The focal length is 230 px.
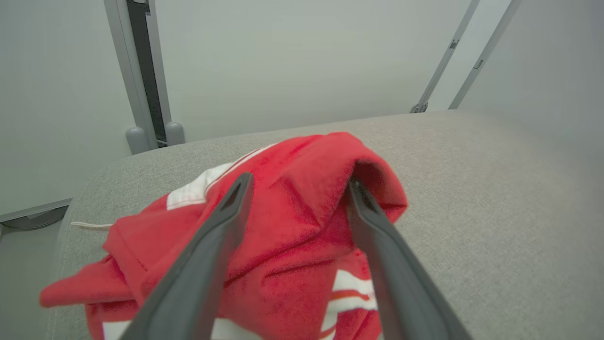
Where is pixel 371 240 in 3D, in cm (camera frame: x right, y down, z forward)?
(2.3, 2.3, 7.4)

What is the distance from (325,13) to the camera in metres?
0.561

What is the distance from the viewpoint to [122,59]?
420 millimetres

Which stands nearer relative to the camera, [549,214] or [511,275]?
[511,275]

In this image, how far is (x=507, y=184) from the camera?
0.346 metres

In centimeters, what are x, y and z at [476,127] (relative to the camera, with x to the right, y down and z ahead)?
(41.6, -9.7, 53.1)

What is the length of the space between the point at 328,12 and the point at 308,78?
0.168 meters

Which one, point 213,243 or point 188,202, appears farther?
point 188,202

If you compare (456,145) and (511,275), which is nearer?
(511,275)

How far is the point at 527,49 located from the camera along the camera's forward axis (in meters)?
0.713

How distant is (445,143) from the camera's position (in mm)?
418

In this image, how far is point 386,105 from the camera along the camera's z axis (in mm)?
943

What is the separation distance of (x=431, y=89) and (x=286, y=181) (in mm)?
1158

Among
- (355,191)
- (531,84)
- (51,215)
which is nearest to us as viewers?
(355,191)

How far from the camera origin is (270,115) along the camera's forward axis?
681 mm

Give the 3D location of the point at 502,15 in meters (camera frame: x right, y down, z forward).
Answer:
(0.702, -0.533, 0.751)

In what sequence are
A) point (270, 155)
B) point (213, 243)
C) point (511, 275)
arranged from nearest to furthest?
point (213, 243)
point (270, 155)
point (511, 275)

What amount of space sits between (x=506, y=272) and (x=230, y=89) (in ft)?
1.953

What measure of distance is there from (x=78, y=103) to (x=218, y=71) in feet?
0.905

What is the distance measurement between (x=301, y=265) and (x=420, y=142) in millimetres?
388

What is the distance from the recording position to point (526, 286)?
216 millimetres

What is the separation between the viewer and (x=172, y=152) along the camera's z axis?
1.023ft

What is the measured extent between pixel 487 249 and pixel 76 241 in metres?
0.412
